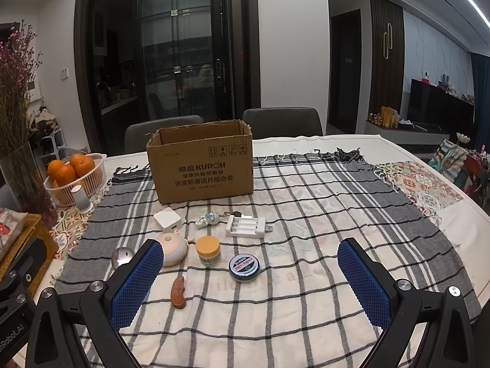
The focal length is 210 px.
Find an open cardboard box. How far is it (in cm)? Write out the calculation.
Pixel: (202, 163)
Edge pixels: (150, 167), (252, 155)
Size in the image = √((252 - 150)² + (167 - 155)²) = 103 px
True size ≈ 23.0 cm
Distance from the camera = focal length · true size / size in the image = 210 · 23.0 / 103 = 46.9 cm
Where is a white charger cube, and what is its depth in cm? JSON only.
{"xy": [168, 220], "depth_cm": 40.4}
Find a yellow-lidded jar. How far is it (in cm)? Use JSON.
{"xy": [208, 249], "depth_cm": 31.9}
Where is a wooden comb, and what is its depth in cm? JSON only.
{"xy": [178, 291], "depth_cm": 27.8}
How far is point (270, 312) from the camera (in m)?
0.256
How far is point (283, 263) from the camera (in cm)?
33.4
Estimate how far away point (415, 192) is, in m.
0.484
